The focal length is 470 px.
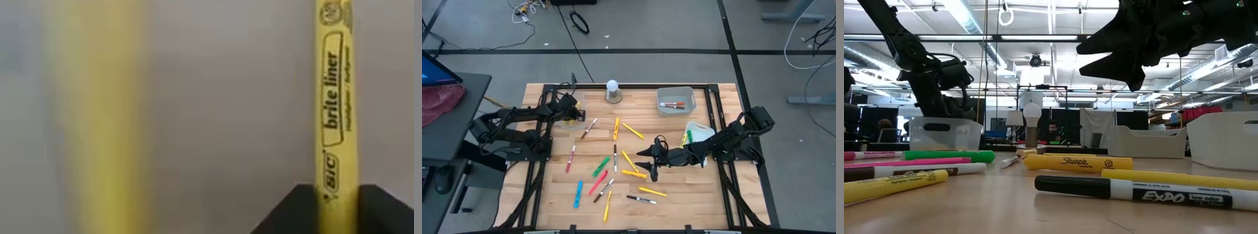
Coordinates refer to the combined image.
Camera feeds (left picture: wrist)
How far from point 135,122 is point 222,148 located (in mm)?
23

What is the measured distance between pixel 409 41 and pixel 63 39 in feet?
0.300

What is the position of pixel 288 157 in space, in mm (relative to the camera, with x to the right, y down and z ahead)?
(21, 10, 117)

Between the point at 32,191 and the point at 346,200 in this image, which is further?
the point at 32,191

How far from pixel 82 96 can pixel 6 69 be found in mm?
20

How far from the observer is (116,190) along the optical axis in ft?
0.391

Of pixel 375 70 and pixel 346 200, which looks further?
pixel 375 70

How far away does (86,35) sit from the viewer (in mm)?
128

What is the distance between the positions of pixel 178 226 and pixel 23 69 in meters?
0.056

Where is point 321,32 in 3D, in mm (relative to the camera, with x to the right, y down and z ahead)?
(28, -21, 110)

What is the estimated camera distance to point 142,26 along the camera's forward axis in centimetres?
12.8

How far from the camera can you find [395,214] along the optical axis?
0.082 metres

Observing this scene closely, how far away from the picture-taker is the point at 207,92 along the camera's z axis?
4.82 inches

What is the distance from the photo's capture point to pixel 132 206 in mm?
118

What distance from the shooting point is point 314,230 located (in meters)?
0.083

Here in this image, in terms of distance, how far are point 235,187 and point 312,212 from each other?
0.032m

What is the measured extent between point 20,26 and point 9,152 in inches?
1.28

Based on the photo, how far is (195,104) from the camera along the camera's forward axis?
0.122 meters

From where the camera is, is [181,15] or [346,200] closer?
[346,200]

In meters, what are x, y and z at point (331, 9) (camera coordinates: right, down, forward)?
(0.031, -0.026, 0.111)

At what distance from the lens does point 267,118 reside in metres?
0.119
